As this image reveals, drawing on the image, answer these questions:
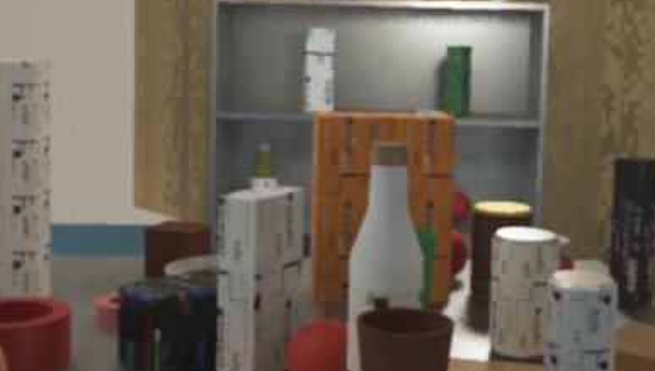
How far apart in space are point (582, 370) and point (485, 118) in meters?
1.762

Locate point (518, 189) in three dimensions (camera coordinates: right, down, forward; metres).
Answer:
(0.508, 0.011, 2.730)

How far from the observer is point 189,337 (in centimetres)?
96.9

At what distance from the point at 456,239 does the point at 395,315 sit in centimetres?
52.1

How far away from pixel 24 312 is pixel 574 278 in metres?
0.543

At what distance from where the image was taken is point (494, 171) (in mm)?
2726

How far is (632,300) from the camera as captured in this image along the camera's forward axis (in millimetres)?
1235

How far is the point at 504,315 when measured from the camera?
40.27 inches

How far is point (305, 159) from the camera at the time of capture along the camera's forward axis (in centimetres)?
275.7

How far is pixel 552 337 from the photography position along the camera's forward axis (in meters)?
0.802

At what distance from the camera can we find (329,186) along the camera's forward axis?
1200 millimetres

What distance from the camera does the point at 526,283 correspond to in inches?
39.72

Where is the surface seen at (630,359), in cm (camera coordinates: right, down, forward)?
(28.9, 16.6, 98.8)

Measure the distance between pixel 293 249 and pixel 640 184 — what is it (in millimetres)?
478

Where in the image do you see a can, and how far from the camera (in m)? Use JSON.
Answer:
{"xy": [579, 361], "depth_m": 0.789}
